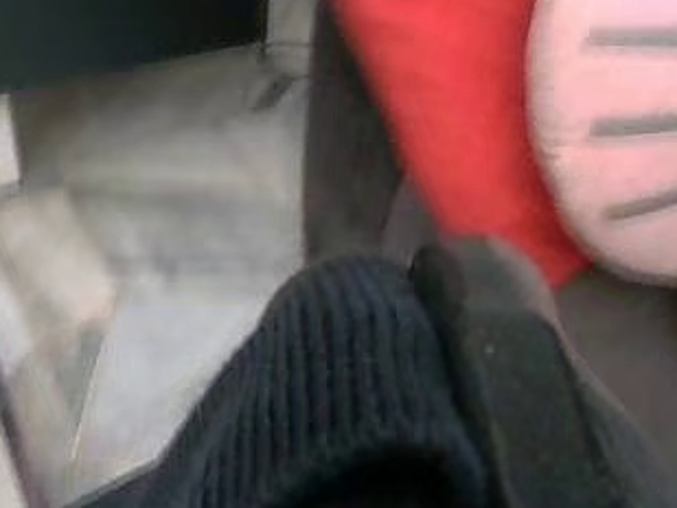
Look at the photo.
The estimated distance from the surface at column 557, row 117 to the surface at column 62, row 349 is 69.6 centimetres.
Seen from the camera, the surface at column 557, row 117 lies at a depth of 54.8 centimetres.
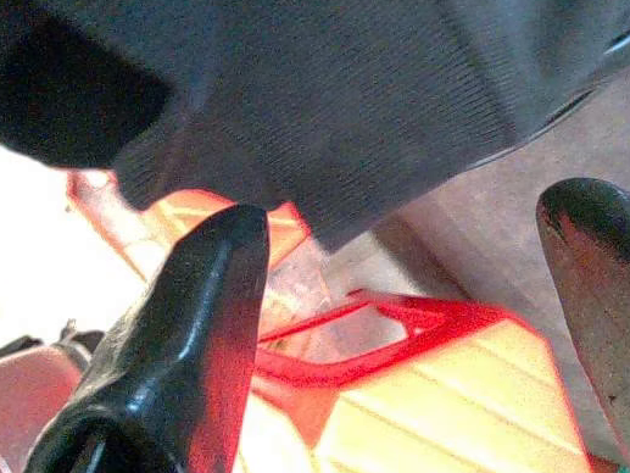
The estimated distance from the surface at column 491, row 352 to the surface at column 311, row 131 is 42.4 centimetres.
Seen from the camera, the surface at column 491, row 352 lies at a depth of 47.4 centimetres.
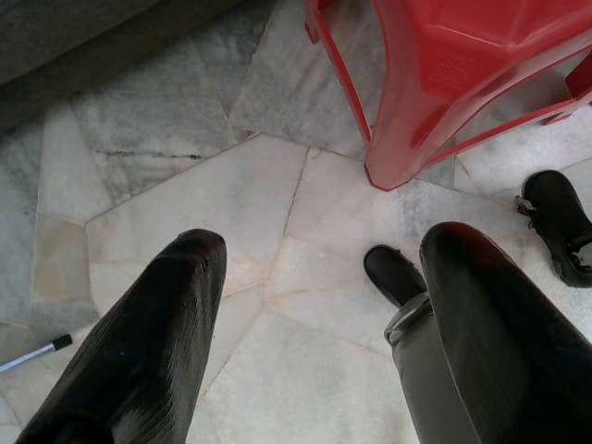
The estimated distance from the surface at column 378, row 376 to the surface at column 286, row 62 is 56.5 centimetres.
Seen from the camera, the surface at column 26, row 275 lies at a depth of 75.5 centimetres.
